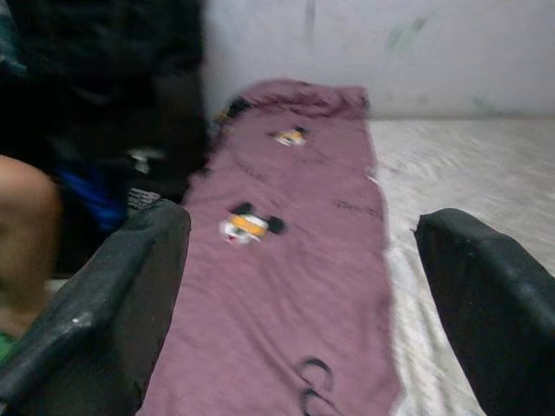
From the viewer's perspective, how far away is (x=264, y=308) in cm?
51.8

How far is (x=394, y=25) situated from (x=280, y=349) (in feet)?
3.687

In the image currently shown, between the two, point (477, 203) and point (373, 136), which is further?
point (373, 136)

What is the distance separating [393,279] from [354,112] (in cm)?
74.5

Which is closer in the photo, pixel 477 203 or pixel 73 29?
pixel 477 203

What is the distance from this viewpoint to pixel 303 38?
3.976ft

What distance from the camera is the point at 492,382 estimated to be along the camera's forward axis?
69 mm

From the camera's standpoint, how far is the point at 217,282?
22.72 inches

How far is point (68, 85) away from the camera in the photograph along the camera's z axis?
3.121ft

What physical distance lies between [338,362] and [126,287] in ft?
1.378

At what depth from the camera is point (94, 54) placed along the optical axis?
896mm

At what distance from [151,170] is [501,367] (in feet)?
3.779

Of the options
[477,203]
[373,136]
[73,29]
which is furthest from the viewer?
[373,136]

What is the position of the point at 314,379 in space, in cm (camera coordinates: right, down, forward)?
(4.3, 20.4, 41.2)

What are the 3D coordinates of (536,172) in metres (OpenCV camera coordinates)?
(0.656, -0.080, 0.890)

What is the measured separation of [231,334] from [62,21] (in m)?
0.880

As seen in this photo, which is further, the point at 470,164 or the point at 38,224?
the point at 470,164

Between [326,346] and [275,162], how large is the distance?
58.4cm

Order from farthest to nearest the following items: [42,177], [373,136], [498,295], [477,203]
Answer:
[373,136]
[477,203]
[42,177]
[498,295]

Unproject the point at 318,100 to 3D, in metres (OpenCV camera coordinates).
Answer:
(0.143, -0.360, 1.216)

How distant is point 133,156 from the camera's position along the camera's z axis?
1091 mm

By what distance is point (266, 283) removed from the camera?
0.563m

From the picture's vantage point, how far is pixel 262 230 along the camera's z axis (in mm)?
698
